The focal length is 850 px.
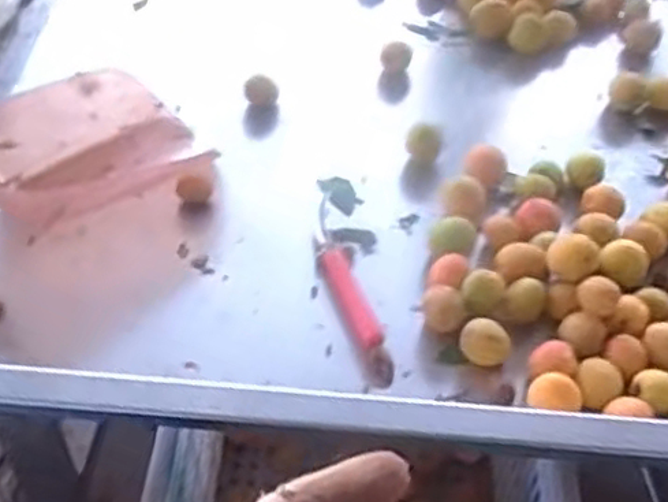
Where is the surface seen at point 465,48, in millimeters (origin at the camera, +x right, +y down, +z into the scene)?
(147, -226, 937)

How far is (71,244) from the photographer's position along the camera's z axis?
0.708m

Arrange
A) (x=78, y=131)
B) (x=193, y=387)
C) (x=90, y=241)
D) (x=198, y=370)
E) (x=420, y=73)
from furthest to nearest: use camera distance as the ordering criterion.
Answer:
(x=420, y=73)
(x=78, y=131)
(x=90, y=241)
(x=198, y=370)
(x=193, y=387)

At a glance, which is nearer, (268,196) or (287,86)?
(268,196)

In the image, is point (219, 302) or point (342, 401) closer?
point (342, 401)

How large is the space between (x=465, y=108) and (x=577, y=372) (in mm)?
392

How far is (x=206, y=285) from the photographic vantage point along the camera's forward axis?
686 millimetres

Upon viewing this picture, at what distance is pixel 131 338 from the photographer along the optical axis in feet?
2.115

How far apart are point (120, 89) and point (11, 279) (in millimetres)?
239

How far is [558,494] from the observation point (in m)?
0.722

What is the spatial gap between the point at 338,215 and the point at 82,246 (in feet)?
0.713

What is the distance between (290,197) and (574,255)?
0.848 ft

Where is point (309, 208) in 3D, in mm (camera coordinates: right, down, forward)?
(-22, -38, 758)

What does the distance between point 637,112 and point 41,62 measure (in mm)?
631

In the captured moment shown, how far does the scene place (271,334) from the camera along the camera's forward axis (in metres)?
0.654

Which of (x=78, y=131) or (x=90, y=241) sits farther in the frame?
(x=78, y=131)

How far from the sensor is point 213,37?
3.099 ft

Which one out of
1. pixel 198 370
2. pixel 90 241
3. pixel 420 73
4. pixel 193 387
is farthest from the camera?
pixel 420 73

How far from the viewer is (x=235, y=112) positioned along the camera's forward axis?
0.858m

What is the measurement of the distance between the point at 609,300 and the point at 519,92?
37.3 cm

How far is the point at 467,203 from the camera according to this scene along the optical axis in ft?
2.422

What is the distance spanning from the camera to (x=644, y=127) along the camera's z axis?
0.853 meters

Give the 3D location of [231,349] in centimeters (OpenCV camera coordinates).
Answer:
(-7.7, 7.4, 64.1)
